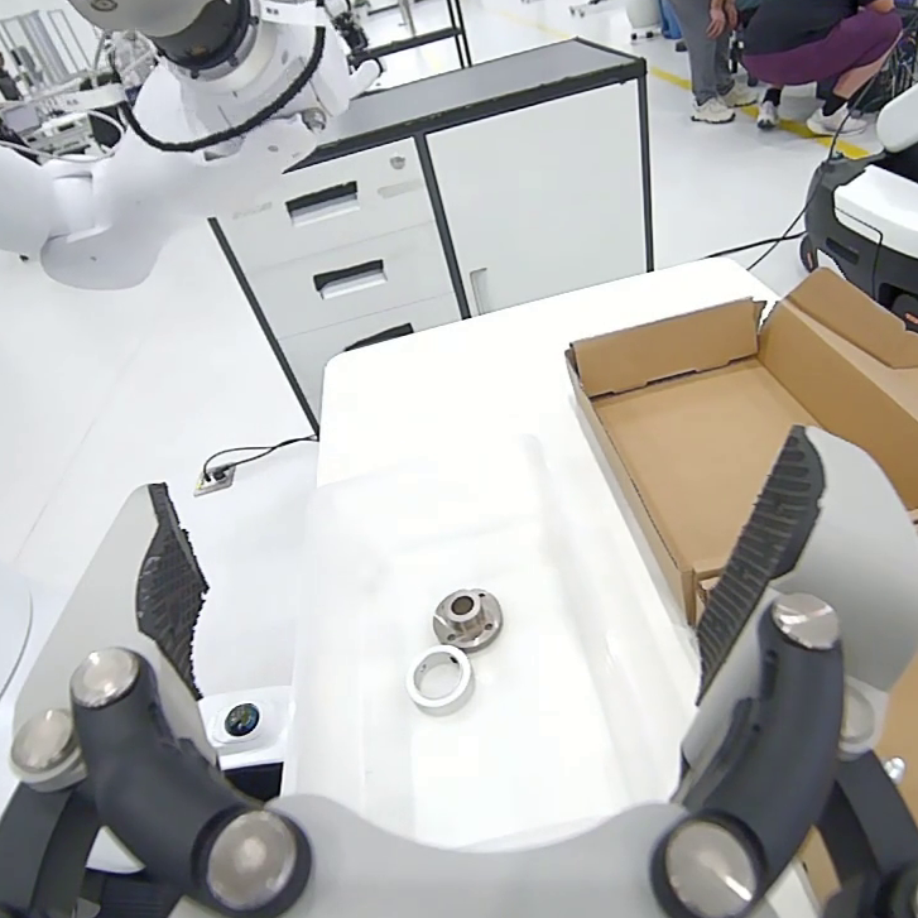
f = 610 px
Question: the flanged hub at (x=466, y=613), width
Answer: ~5.2 centimetres.

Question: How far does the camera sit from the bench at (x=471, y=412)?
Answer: ~70.8 centimetres.

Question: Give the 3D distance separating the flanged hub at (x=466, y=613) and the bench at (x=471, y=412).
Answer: ~28.1 centimetres.

